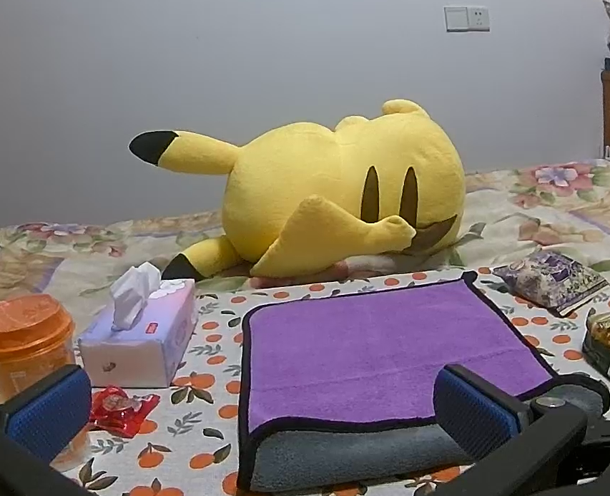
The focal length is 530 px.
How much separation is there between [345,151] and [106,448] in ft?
1.87

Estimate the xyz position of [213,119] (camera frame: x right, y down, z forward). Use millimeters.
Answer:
(-316, -449, 1804)

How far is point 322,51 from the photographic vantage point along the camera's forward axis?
175.9 cm

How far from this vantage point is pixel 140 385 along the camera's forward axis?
502 mm

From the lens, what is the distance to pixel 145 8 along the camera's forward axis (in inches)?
65.18

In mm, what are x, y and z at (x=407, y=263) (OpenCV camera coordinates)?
(163, 25, 835)

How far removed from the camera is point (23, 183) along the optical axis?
1.81 meters

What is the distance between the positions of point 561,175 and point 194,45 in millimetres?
1252

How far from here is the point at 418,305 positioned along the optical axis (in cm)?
63.1

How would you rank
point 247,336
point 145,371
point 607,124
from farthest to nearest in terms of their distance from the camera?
point 607,124 > point 247,336 > point 145,371

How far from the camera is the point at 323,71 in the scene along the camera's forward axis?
70.18 inches

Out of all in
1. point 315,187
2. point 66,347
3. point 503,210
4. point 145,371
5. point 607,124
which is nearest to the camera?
point 66,347

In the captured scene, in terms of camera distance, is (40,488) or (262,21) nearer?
(40,488)

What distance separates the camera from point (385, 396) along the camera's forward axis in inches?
18.19

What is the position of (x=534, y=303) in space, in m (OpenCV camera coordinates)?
(0.283, 0.068, 0.611)

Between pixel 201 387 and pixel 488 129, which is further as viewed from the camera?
pixel 488 129

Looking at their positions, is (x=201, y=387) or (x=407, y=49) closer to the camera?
(x=201, y=387)

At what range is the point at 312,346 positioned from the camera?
55.8 cm

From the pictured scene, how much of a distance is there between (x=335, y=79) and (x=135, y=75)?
699mm

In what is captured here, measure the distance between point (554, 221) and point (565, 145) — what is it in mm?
1201

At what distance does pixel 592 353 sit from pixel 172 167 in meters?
0.62

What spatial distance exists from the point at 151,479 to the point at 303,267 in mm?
429

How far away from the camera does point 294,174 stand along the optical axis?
77.5cm
